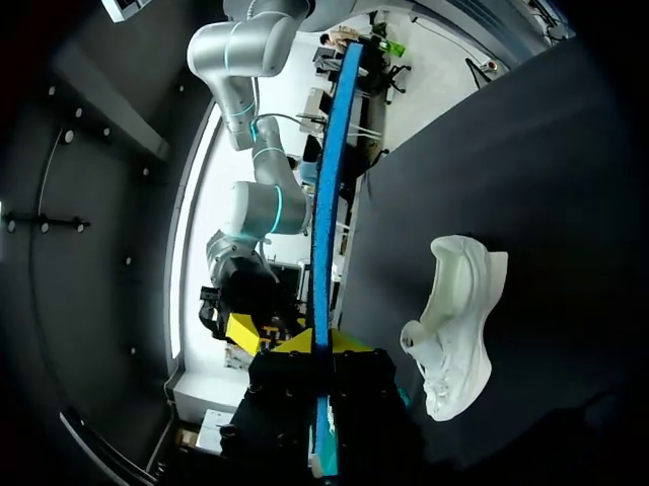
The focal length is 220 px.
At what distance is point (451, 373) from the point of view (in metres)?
0.208

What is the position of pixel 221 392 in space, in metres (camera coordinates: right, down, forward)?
(-1.644, 2.346, 2.618)

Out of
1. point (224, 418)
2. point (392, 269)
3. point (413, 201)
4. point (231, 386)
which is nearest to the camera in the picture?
point (413, 201)

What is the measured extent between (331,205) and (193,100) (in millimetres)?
3813

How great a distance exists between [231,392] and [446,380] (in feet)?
12.221

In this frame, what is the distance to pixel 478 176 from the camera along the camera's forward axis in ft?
0.969

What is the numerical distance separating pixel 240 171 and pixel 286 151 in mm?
764

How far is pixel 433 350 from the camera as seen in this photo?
0.212m

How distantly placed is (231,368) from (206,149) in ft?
11.504

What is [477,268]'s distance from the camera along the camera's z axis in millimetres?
218

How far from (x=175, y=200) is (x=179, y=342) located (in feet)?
7.087

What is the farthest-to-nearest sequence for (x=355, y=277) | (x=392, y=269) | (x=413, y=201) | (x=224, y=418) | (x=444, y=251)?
(x=224, y=418) > (x=355, y=277) > (x=392, y=269) > (x=413, y=201) > (x=444, y=251)

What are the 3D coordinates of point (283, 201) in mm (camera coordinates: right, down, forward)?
(-75, -88, 398)

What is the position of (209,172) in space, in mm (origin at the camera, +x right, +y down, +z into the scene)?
(-1753, -1172, 2840)

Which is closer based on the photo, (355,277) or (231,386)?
(355,277)

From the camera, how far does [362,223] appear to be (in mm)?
847

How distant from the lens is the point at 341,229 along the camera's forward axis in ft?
10.576

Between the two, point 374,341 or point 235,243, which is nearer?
point 235,243

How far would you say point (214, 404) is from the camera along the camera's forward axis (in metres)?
2.300

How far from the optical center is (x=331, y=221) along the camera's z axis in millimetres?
66

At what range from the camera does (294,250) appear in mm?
3087

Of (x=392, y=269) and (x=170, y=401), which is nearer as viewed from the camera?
(x=392, y=269)

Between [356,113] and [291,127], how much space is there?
1249 mm
